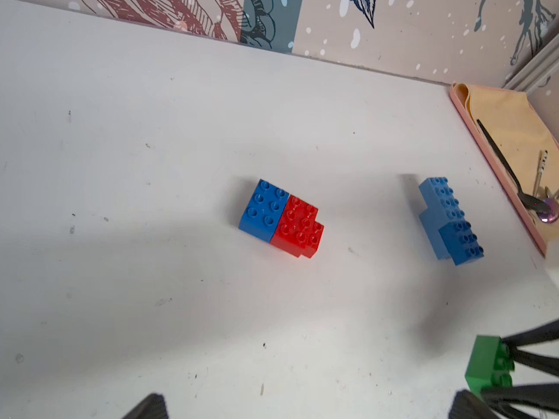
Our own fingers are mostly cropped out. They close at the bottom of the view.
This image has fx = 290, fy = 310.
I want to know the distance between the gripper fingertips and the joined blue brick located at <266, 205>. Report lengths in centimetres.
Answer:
21.4 cm
